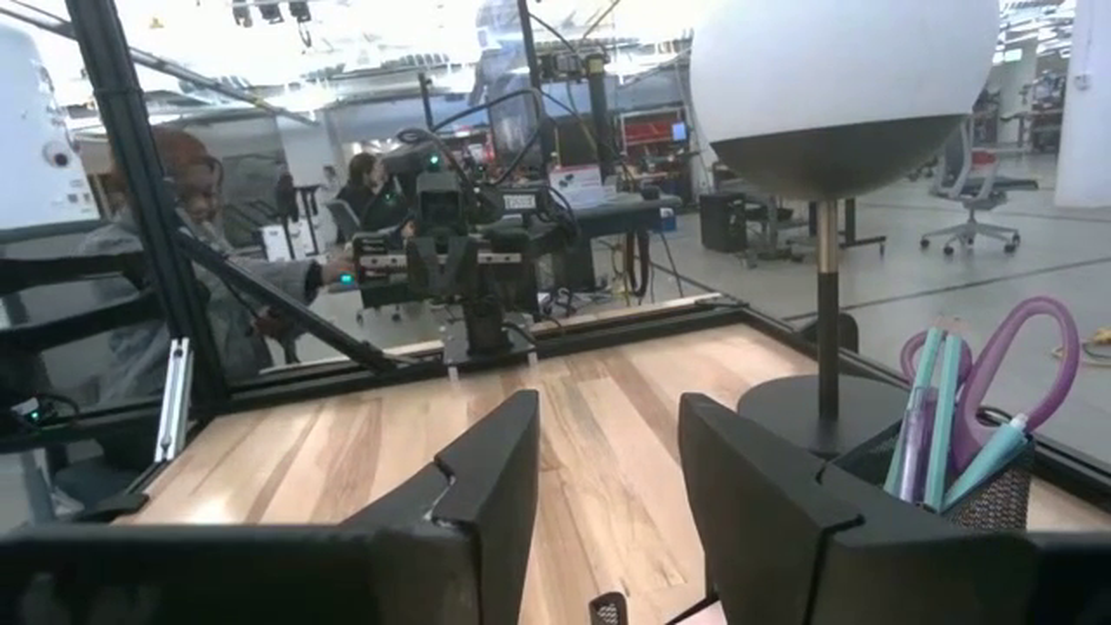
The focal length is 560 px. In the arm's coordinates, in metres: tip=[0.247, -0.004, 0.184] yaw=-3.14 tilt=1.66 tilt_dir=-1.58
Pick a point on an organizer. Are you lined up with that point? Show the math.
Organizer: pixel (993, 509)
Spot straight below the gripper: below the image
Offset right in the image ≈ 0.181 m
Offset up in the image ≈ 0.127 m
Image right, in the arm's axes = (cos(yaw), sin(yaw)) = (cos(-3.14), sin(-3.14)) = (-1.000, -0.002)
Image up, in the arm's axes = (-sin(yaw), cos(yaw)) = (0.002, -1.000)
Move = offset right · image right + offset up · image up = 0.181 · (-1.000, -0.002) + 0.127 · (0.002, -1.000) = (-0.181, -0.127) m
Goal = tip + move = (0.247, -0.004) + (-0.181, -0.127) = (0.066, -0.131) m
Length of the move = √((-0.181)² + (-0.127)²) = 0.221 m
Lined up (within 0.02 m)? 0.221 ≥ 0.02, so no
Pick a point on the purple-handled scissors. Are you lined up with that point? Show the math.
Purple-handled scissors: pixel (978, 372)
Spot straight below the gripper: below the image
Offset right in the image ≈ 0.199 m
Offset up in the image ≈ 0.169 m
Image right, in the arm's axes = (cos(yaw), sin(yaw)) = (cos(-3.14), sin(-3.14)) = (-1.000, -0.002)
Image up, in the arm's axes = (-sin(yaw), cos(yaw)) = (0.002, -1.000)
Move = offset right · image right + offset up · image up = 0.199 · (-1.000, -0.002) + 0.169 · (0.002, -1.000) = (-0.199, -0.169) m
Goal = tip + move = (0.247, -0.004) + (-0.199, -0.169) = (0.048, -0.173) m
Length of the move = √((-0.199)² + (-0.169)²) = 0.261 m
Lined up (within 0.02 m)? 0.261 ≥ 0.02, so no
